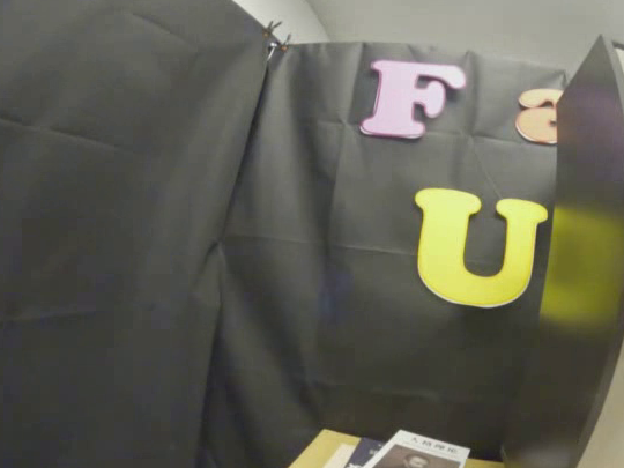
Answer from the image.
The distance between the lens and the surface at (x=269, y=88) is 1199 mm.
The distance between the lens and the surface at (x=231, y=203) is 1087 mm.
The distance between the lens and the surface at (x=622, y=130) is 357 mm.
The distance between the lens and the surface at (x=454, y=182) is 977 mm.
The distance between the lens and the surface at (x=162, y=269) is 837 mm.
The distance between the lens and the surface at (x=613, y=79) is 369 mm.
